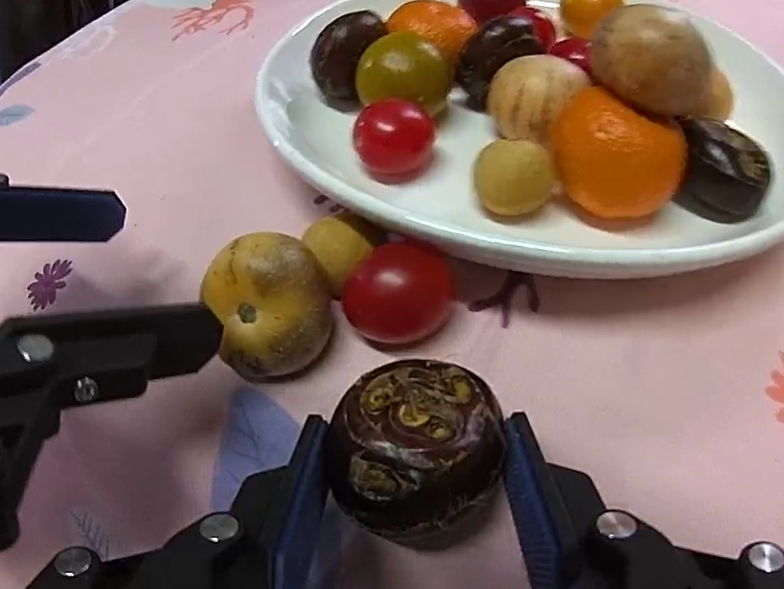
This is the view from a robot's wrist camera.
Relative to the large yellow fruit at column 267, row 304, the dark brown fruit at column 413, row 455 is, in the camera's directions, 40 mm right, 30 mm down and 33 mm back.
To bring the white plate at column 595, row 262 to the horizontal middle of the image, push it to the left.
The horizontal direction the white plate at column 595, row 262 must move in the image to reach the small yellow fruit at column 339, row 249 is left.
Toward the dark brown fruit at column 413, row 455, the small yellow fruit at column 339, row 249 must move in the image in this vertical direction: down.
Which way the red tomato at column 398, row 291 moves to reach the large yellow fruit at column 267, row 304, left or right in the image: left.
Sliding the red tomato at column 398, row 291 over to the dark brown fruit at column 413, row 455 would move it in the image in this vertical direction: down.
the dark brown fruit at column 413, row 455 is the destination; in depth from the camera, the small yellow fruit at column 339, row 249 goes closer
